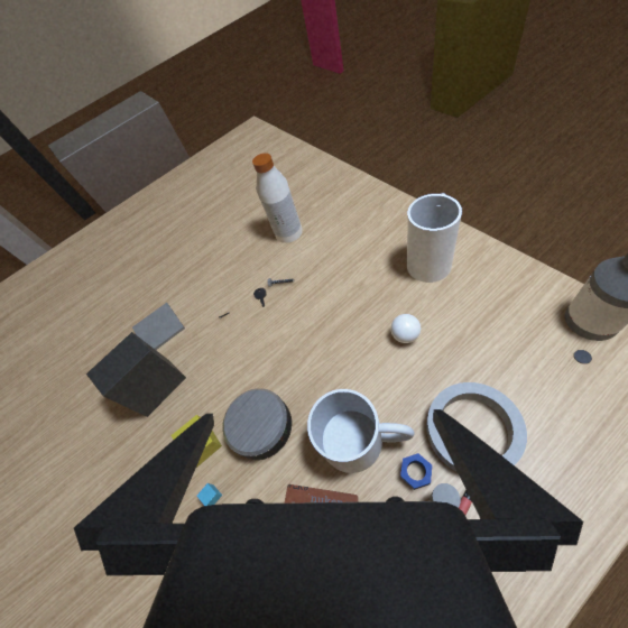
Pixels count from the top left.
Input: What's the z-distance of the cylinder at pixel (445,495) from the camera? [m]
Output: It's 0.342 m away.
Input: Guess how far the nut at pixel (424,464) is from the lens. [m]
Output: The depth is 0.394 m.
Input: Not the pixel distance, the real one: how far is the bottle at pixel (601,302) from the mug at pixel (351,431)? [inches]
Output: approx 12.6 in
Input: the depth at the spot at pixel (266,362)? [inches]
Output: 20.6 in or so.
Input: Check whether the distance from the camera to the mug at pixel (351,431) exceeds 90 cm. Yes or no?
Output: No
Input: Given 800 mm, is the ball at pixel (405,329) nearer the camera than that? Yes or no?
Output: Yes
